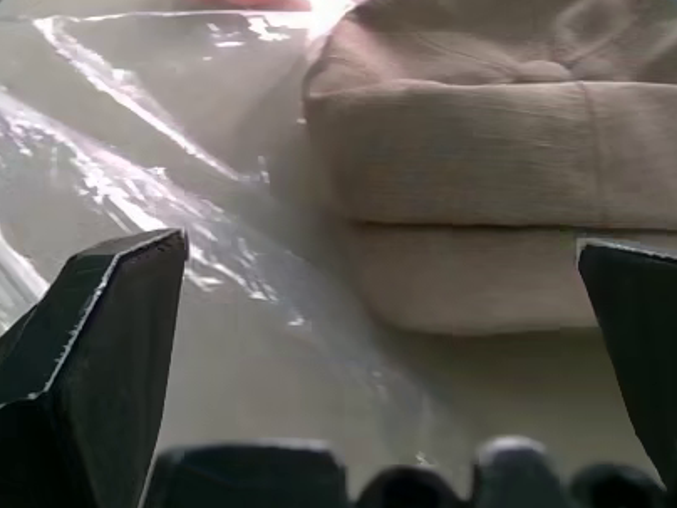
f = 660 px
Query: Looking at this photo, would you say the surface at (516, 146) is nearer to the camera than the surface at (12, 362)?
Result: nope
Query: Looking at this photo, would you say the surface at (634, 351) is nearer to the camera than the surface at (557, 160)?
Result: yep
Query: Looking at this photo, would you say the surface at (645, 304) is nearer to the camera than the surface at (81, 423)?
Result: nope
